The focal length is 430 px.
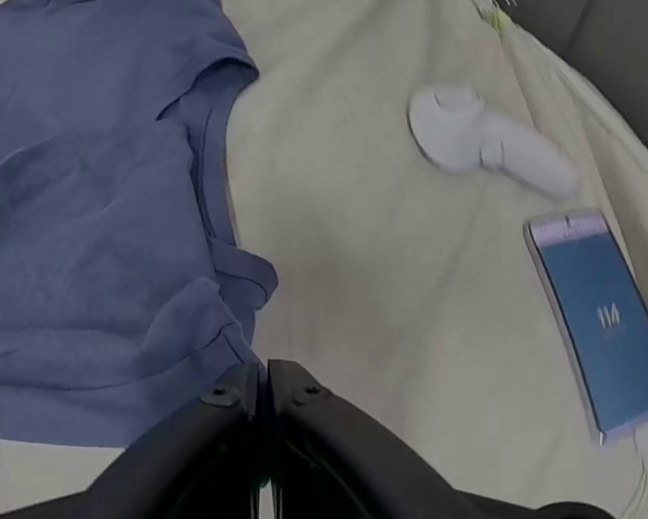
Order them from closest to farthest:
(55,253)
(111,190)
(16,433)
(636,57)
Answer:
(16,433), (55,253), (111,190), (636,57)

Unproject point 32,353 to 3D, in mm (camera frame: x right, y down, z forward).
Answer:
(-142, 53, 178)

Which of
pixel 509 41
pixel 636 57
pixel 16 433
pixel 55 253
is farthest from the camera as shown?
pixel 509 41

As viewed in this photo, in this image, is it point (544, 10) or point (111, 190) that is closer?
point (111, 190)

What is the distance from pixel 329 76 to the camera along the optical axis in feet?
1.005

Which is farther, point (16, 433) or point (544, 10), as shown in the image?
point (544, 10)

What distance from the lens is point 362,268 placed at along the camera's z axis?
0.788 ft

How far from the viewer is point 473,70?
1.089 feet

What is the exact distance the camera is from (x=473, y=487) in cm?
18.9

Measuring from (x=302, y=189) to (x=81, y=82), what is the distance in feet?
0.637

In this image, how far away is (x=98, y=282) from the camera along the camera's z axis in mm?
204

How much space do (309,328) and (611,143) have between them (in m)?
0.259

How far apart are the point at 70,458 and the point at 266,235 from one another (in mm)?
161

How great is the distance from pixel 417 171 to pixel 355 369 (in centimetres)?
13.8

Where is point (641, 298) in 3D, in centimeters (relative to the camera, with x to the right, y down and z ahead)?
(21.5, 3.6, 24.1)

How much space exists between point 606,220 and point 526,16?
25.3 cm

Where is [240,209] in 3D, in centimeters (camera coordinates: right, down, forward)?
(-4.9, -2.9, 24.9)

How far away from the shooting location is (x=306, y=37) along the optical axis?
0.330 m

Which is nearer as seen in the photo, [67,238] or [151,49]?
[67,238]

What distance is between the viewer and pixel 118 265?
0.210 metres

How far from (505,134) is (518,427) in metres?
0.188

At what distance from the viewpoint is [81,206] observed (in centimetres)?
22.4

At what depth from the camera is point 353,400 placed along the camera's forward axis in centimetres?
20.6
